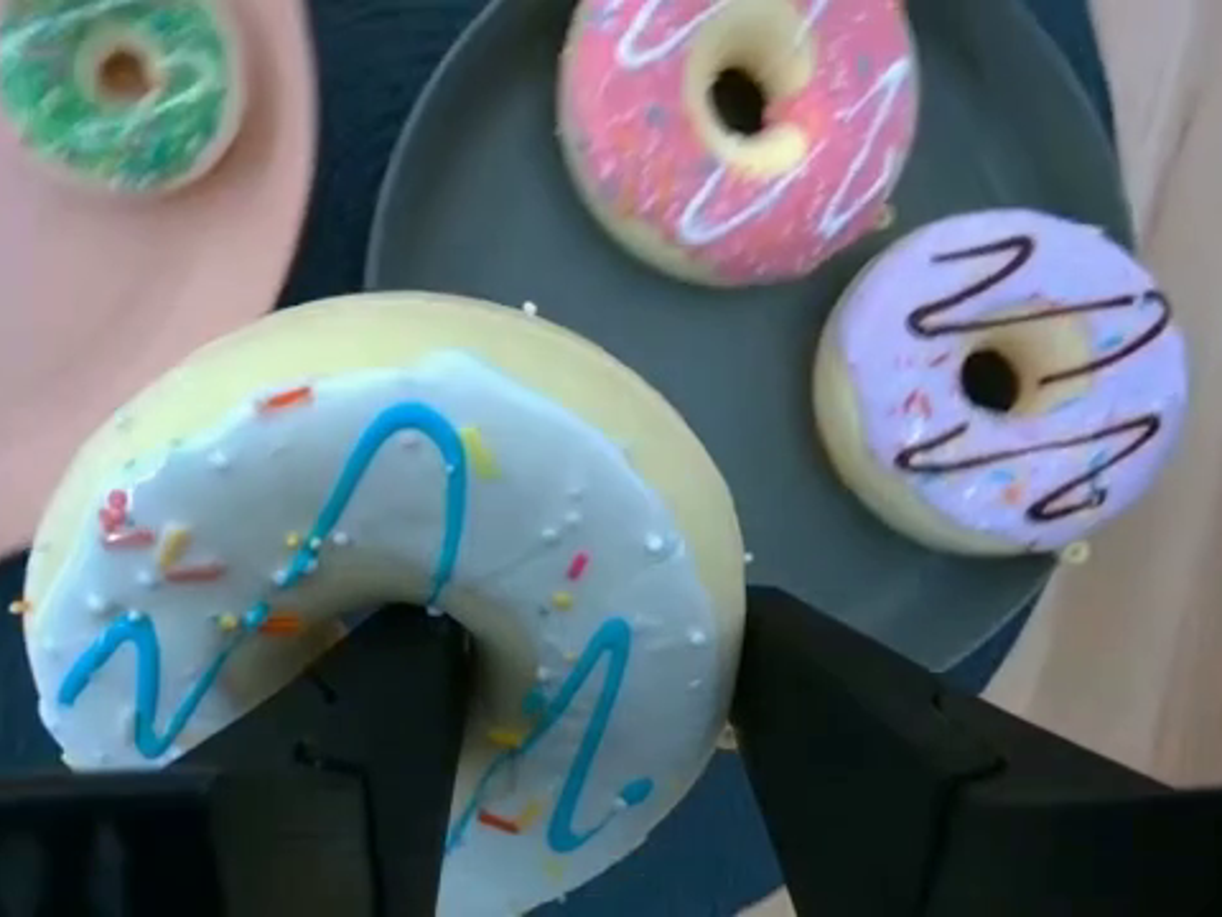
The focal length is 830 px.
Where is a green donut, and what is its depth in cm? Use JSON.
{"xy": [118, 67], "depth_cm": 16.9}
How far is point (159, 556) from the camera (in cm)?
7.5
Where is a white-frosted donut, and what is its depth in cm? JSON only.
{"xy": [400, 449], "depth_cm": 7.4}
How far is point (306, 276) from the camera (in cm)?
19.4
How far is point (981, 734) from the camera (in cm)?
6.5
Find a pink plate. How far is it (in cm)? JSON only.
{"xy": [3, 294], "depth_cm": 17.2}
